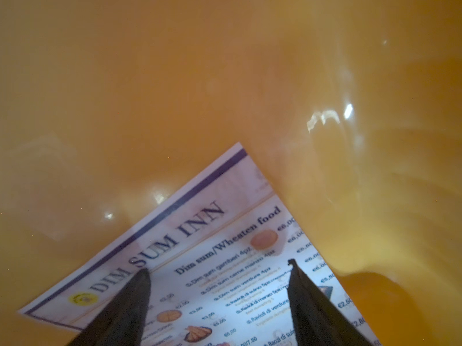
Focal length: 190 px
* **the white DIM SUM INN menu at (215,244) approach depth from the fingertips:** 0.2 in.
